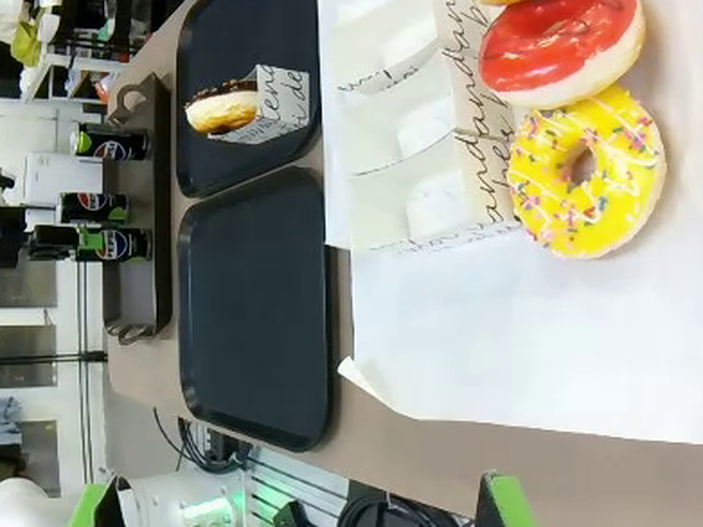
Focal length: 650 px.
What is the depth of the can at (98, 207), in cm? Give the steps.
Real size ~ 11.6 cm
Edge pixels: (59, 206), (130, 209)
Size in pixels = sqrt((130 - 59)**2 + (209 - 206)**2) = 71 px
Depth = focal length * real size / size in pixels = 650 * 11.6 / 71 = 106.2 cm
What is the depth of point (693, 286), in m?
0.271
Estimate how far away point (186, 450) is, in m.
1.125
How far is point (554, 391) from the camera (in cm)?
34.4
